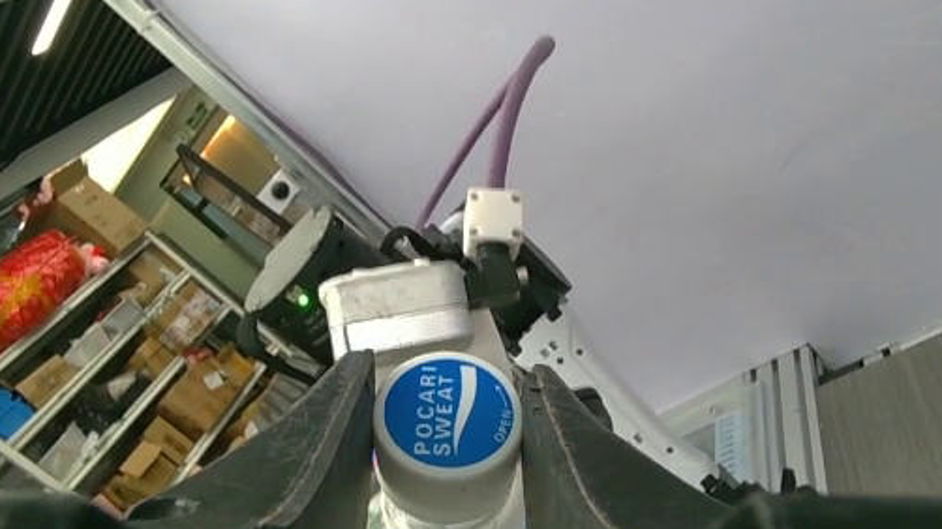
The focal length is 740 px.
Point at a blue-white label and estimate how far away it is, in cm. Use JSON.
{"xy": [449, 408], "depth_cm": 13.7}
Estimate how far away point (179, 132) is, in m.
5.15
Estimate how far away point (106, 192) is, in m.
3.93
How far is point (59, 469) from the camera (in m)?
3.26
